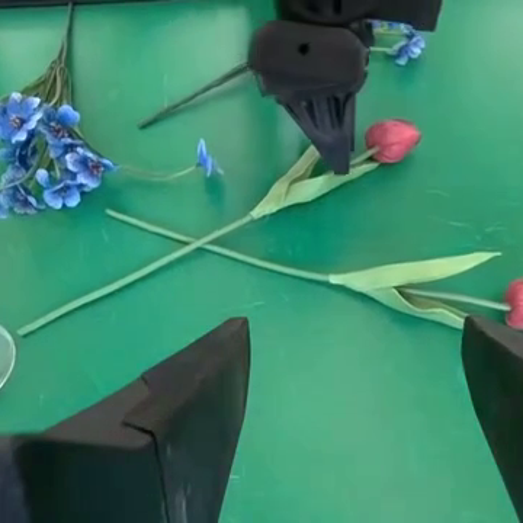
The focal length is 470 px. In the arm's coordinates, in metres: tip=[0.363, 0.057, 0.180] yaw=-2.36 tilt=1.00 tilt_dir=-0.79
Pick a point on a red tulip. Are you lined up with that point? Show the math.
Red tulip: at (392, 135)
Going straight down, the gripper lands at: (323, 495)
Offset right in the picture ≈ 0.058 m
Offset up in the picture ≈ 0.257 m
Picture right, in the arm's axes = (cos(yaw), sin(yaw)) = (cos(-2.36), sin(-2.36)) = (-0.710, -0.704)
Picture up, in the arm's axes = (-sin(yaw), cos(yaw)) = (0.704, -0.710)
Move = offset right × picture right + offset up × picture up = 0.058 × (-0.710, -0.704) + 0.257 × (0.704, -0.710) = (0.140, -0.223) m
Goal = tip + move = (0.363, 0.057) + (0.140, -0.223) = (0.503, -0.166) m
Length of the move = √(0.140² + (-0.223)²) = 0.263 m
Lined up (within 0.02 m)? 0.263 ≥ 0.02, so no
